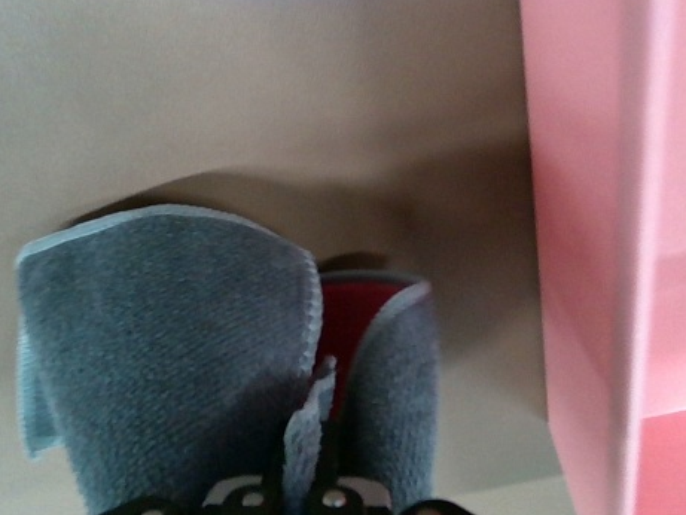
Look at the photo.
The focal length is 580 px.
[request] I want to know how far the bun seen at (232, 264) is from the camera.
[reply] no bun in this image
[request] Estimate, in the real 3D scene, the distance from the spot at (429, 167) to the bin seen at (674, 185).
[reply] about 3.9 in
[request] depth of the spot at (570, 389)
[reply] about 8.7 in
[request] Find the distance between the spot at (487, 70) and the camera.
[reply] about 7.6 in
